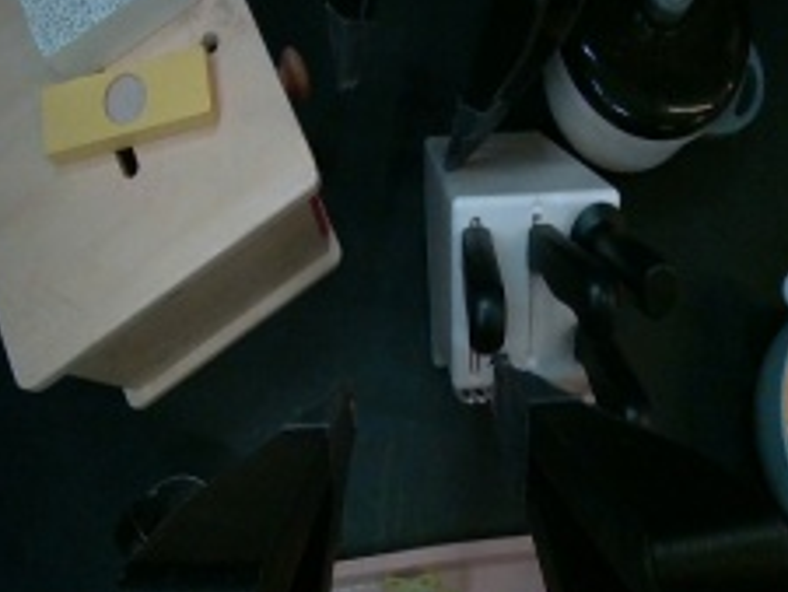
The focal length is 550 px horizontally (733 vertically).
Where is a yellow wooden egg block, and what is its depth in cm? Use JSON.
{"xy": [169, 96], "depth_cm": 23.9}
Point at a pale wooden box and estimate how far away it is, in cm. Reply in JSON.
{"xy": [92, 271], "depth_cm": 23.6}
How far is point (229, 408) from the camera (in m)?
0.33
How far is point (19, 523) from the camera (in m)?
0.32
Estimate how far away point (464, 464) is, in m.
0.33
